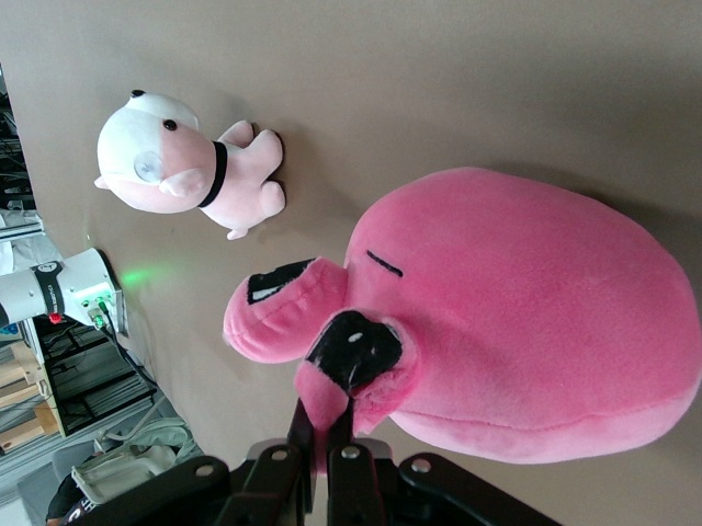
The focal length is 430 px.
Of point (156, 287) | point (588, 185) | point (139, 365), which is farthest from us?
point (139, 365)

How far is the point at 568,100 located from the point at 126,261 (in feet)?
3.166

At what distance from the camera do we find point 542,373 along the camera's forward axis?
0.595ft

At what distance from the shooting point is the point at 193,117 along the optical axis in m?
0.404

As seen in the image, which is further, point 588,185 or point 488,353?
point 588,185

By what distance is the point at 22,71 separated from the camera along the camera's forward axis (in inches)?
44.33

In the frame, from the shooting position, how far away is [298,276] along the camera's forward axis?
0.201 metres

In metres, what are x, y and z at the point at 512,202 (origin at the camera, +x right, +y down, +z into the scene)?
(0.082, -0.032, 0.218)

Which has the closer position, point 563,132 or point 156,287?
point 563,132

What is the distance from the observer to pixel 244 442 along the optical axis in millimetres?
787

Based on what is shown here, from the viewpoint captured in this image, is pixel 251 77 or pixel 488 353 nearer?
pixel 488 353

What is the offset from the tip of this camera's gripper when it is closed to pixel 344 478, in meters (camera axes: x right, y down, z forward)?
(0.009, -0.007, -0.060)

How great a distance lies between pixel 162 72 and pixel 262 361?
0.567 metres

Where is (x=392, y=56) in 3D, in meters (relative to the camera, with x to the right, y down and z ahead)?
(0.031, -0.169, 0.342)

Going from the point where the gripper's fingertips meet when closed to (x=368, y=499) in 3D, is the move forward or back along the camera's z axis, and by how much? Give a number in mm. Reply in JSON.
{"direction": "back", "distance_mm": 73}

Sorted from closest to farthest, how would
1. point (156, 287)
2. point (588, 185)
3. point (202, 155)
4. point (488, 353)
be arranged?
1. point (488, 353)
2. point (588, 185)
3. point (202, 155)
4. point (156, 287)

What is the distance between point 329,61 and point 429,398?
1.060 feet

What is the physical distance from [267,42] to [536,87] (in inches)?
11.39

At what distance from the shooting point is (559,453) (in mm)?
188

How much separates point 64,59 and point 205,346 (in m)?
0.673

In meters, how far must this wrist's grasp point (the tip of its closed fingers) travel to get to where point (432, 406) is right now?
0.052

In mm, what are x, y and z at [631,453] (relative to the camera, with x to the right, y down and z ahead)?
(199, 135, 301)

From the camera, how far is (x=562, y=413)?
0.181 meters

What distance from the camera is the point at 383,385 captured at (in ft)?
0.528

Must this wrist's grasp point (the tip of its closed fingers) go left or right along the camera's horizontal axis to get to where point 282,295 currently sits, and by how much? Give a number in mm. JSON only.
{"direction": "left", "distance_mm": 22}

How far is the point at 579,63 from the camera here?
25.6 cm

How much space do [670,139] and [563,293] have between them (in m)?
0.127
